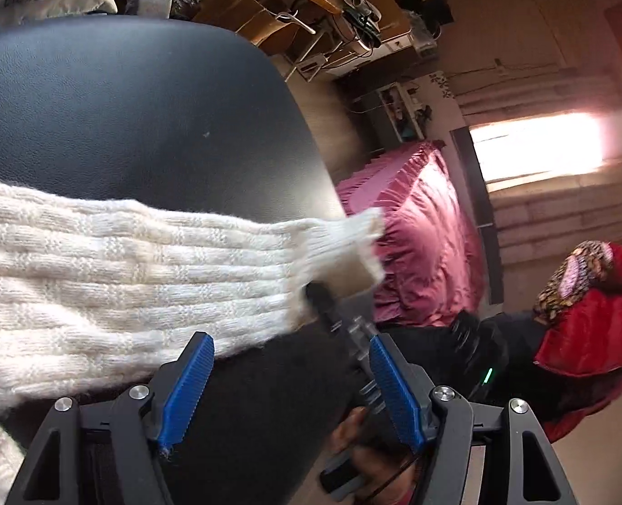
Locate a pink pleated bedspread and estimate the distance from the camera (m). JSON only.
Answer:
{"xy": [418, 237], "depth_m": 0.758}

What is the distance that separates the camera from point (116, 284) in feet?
0.501

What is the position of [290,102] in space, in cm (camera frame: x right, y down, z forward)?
(-2.7, -22.0, 36.9)

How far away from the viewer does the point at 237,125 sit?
0.273 m

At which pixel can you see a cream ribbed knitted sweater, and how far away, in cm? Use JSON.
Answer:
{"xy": [78, 260], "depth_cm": 13.3}

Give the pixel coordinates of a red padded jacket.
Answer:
[595, 319]

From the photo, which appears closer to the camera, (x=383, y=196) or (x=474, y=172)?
(x=383, y=196)

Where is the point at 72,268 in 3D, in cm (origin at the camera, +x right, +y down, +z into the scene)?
(-14.9, 0.9, 12.9)

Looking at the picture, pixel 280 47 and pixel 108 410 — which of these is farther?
pixel 280 47

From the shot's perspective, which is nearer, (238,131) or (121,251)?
(121,251)

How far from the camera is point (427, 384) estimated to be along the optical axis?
81 millimetres

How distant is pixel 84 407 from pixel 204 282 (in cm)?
16.0

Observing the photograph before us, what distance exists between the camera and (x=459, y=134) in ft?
6.604

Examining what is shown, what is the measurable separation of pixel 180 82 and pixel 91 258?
19.0 centimetres

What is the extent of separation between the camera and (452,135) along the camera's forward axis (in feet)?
6.680

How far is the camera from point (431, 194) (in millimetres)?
1128

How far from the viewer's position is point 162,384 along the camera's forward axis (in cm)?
7.3

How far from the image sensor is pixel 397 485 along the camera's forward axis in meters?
0.155

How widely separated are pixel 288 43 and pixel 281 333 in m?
1.187

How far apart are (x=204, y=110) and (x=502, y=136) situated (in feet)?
8.441
